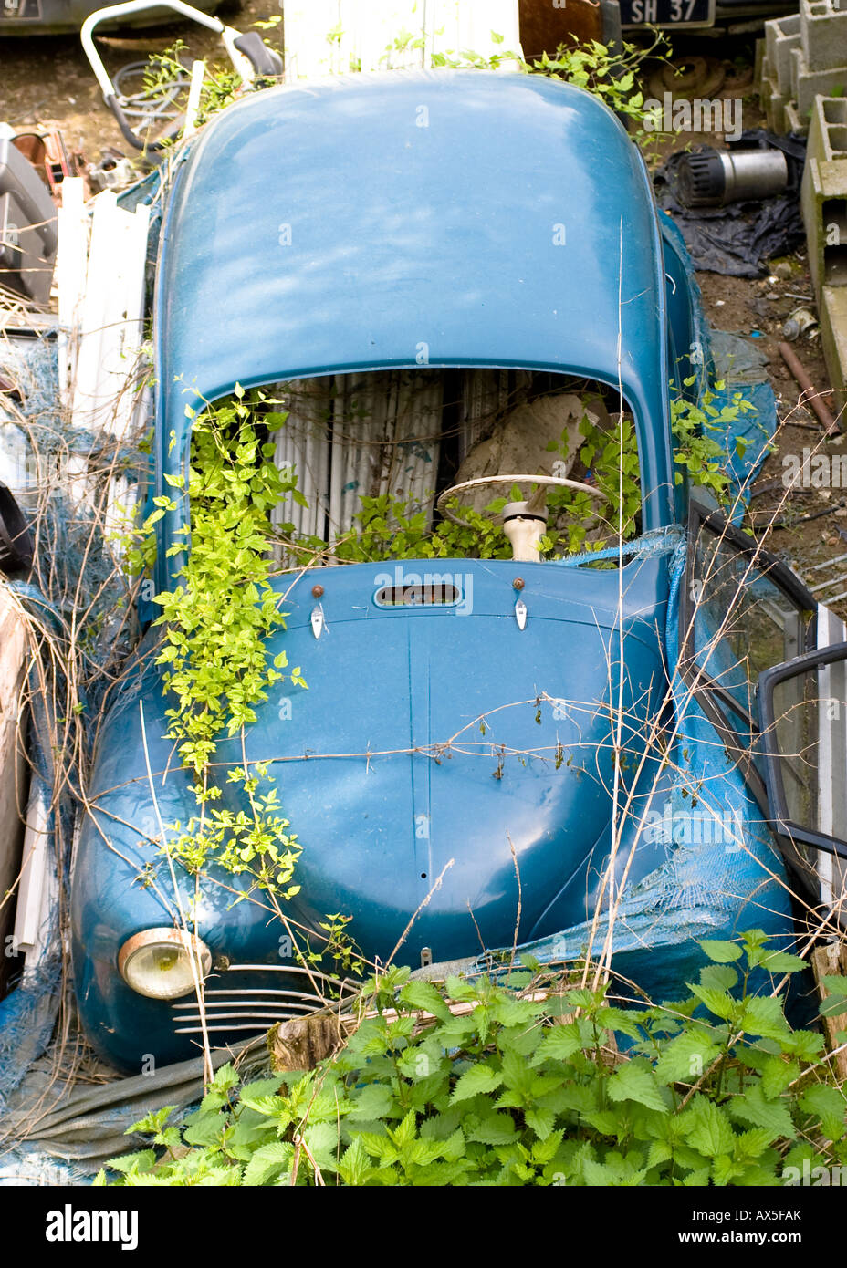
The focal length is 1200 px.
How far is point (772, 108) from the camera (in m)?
7.836
